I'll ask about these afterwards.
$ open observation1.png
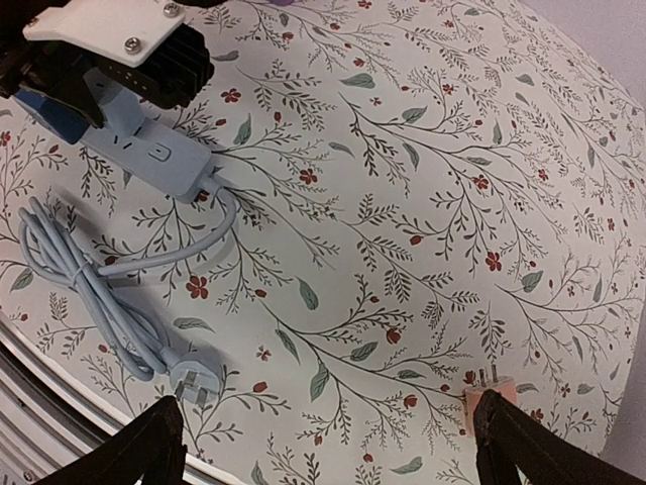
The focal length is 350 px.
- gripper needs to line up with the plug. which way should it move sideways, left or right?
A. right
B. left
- B.
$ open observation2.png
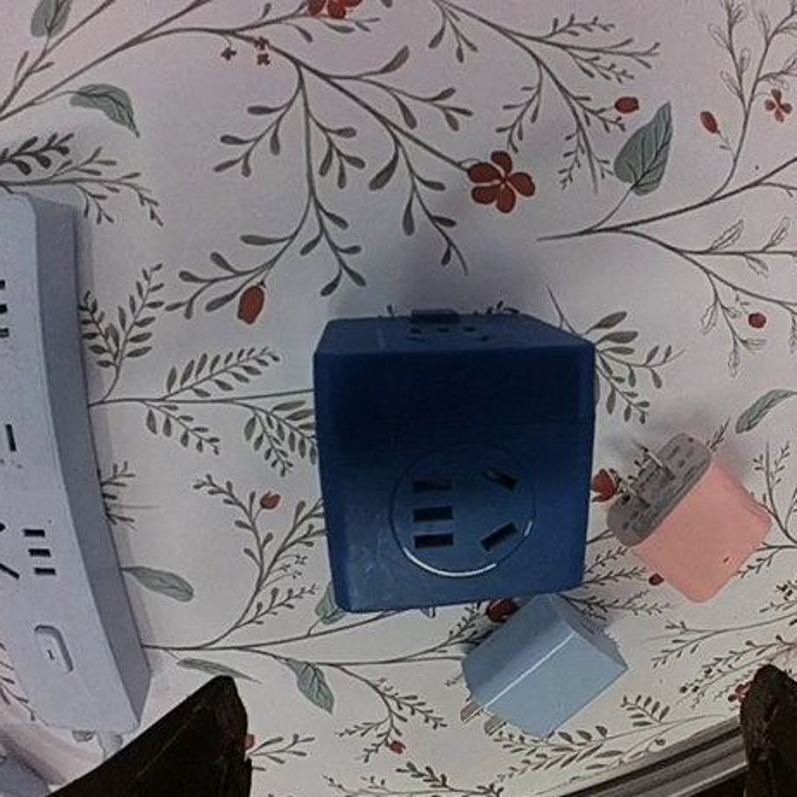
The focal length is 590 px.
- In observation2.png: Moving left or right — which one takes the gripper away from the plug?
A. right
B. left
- B.
